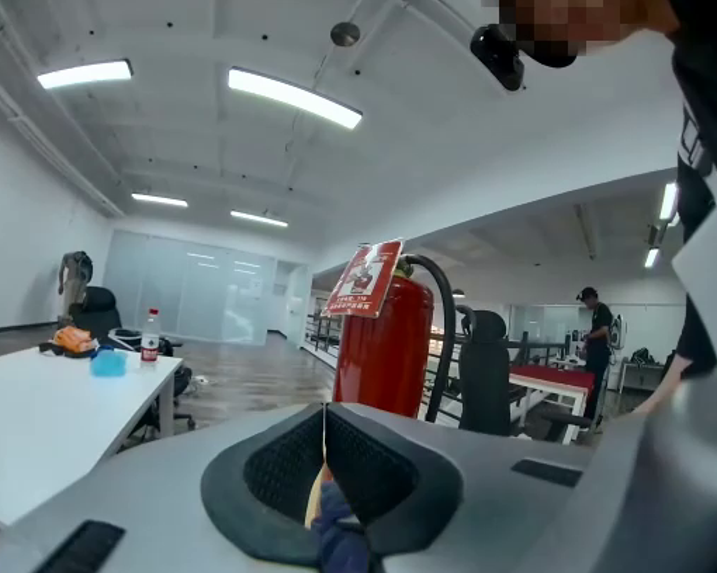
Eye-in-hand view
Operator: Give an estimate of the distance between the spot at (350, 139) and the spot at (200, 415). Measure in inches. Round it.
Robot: ~158 in
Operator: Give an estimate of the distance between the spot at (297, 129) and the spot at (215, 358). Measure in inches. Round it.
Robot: ~159 in
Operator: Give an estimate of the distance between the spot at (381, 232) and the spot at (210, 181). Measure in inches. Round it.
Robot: ~149 in
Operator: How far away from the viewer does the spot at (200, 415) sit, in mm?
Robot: ~1360 mm
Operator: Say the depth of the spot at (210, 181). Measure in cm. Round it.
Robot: ~366 cm
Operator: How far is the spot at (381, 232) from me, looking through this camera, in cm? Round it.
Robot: ~335 cm
